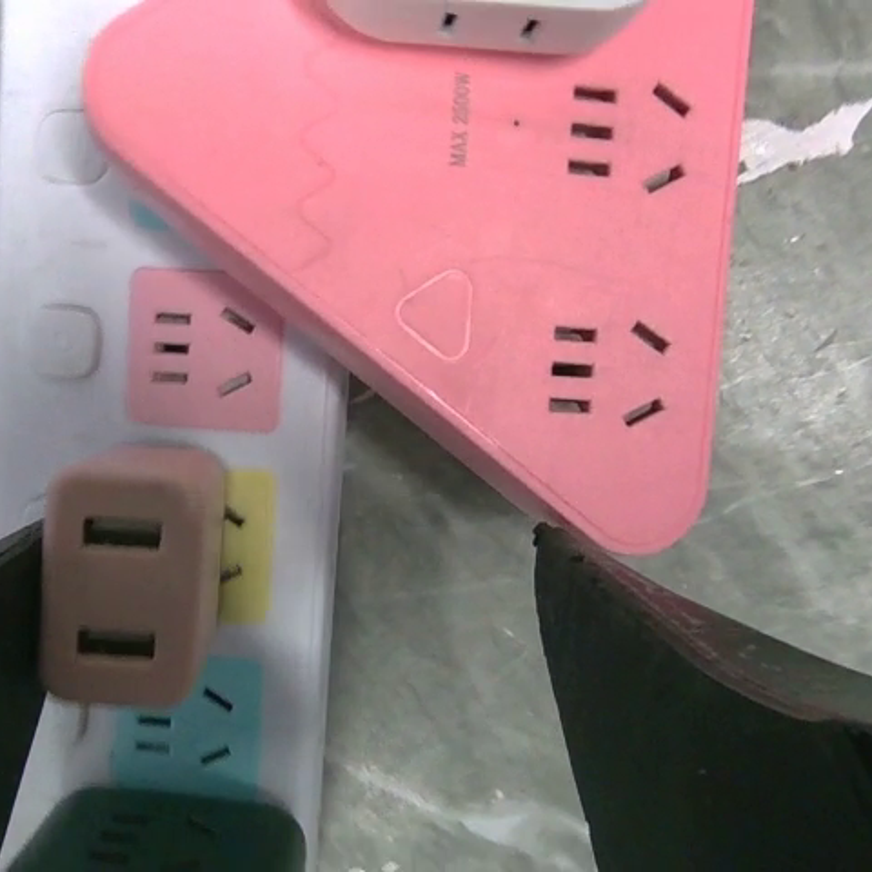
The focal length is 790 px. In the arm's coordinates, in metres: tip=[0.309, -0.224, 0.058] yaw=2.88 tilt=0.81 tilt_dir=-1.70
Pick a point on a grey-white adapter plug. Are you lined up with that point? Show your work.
Grey-white adapter plug: at (489, 35)
Going straight down, the gripper lands at: (321, 513)
Gap right in the image ≈ 0.031 m
Gap up in the image ≈ 0.084 m
Image right, in the arm's axes = (cos(yaw), sin(yaw)) = (cos(2.88), sin(2.88)) = (-0.966, 0.259)
Image up, in the arm's axes = (-sin(yaw), cos(yaw)) = (-0.259, -0.966)
Move = gap right × image right + gap up × image up = 0.031 × (-0.966, 0.259) + 0.084 × (-0.259, -0.966) = (-0.052, -0.073) m
Goal = tip + move = (0.309, -0.224) + (-0.052, -0.073) = (0.257, -0.297) m
Distance to move = √((-0.052)² + (-0.073)²) = 0.090 m
Lined up (within 0.02 m)? 0.090 ≥ 0.02, so no
